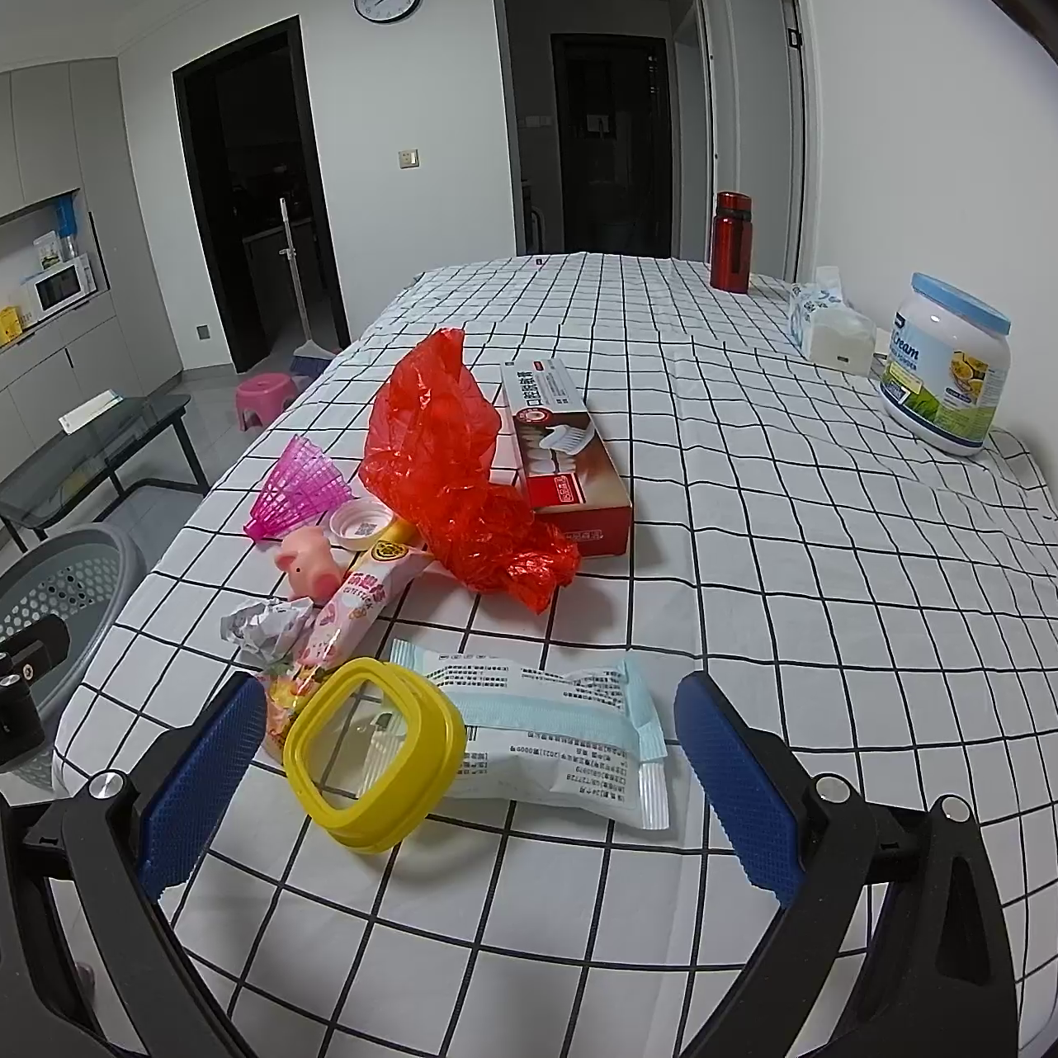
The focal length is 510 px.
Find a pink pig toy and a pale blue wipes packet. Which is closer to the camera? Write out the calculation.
Pink pig toy: at (308, 564), depth ≈ 24.9 cm
Pale blue wipes packet: at (551, 741), depth ≈ 16.7 cm
Depths: 16.7 < 24.9
Closer: pale blue wipes packet
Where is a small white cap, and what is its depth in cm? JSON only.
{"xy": [359, 522], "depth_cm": 31.2}
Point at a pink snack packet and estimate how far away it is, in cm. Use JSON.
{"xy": [357, 605], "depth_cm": 23.0}
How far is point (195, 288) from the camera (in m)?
2.404
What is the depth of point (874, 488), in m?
0.300
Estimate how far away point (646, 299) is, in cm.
67.1
